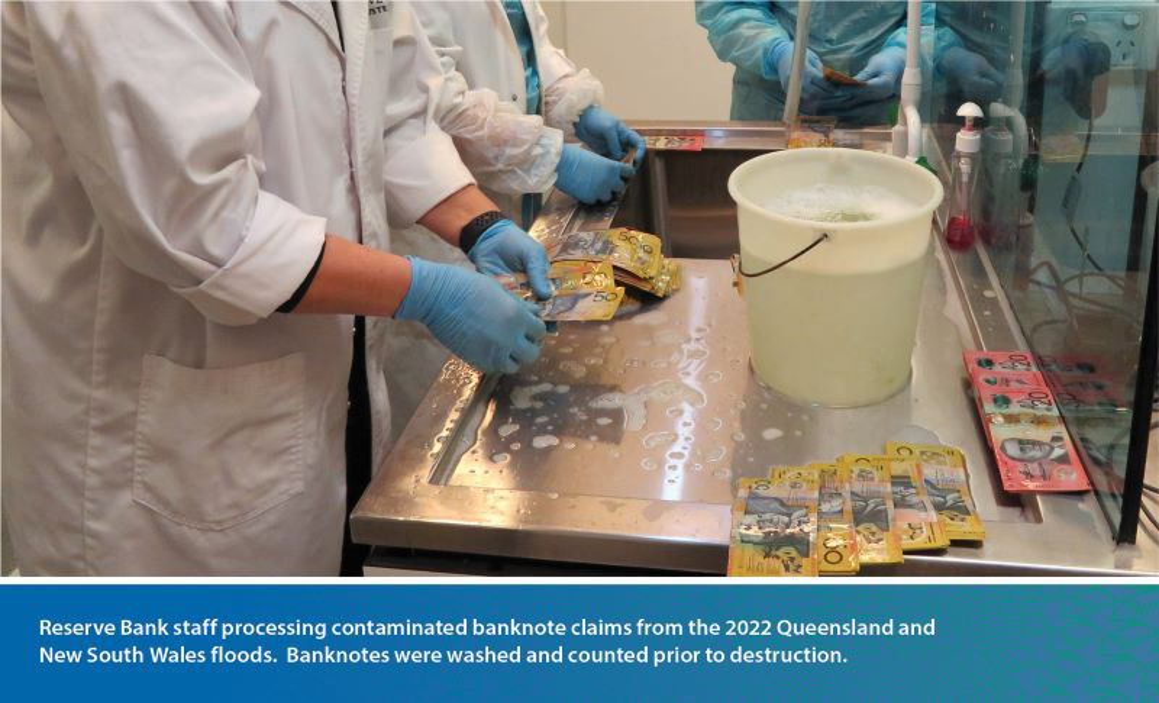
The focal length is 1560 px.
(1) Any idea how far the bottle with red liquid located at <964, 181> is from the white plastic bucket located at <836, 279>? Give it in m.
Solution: 0.45 metres
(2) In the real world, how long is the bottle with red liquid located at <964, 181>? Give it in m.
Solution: 0.18 metres
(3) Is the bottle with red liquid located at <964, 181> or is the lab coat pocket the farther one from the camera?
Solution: The bottle with red liquid
